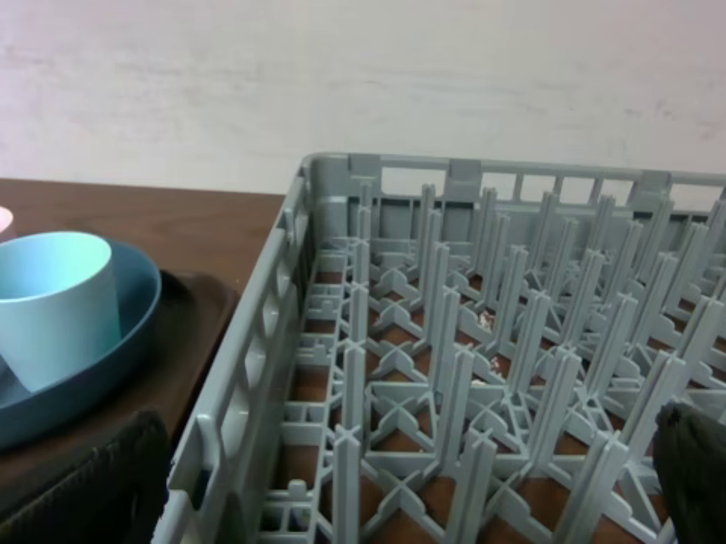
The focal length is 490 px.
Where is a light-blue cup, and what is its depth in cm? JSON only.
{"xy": [44, 302], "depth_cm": 26.0}
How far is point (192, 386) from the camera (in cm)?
32.2
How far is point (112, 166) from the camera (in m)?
0.59
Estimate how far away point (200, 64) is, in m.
0.54
